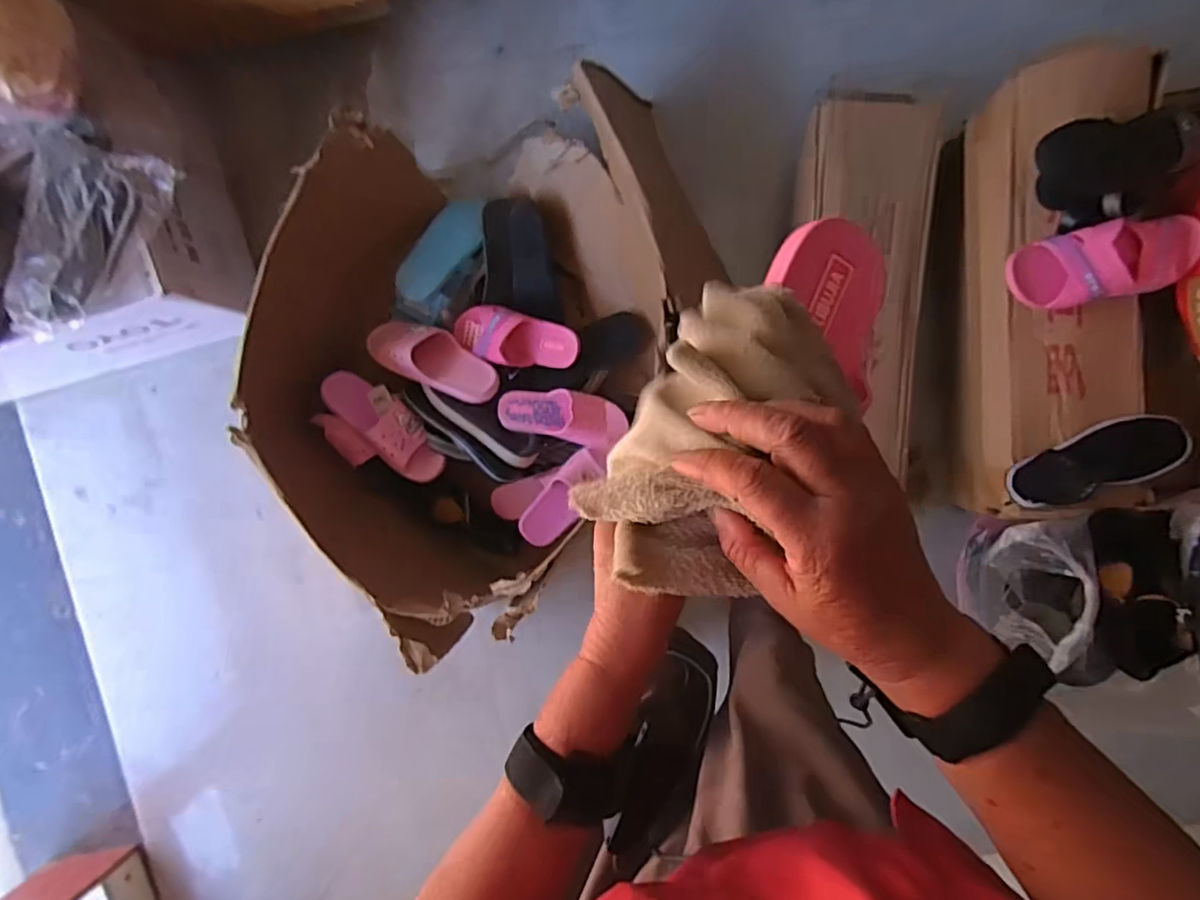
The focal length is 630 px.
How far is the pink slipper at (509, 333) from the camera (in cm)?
110.6
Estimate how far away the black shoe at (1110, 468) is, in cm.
90.9
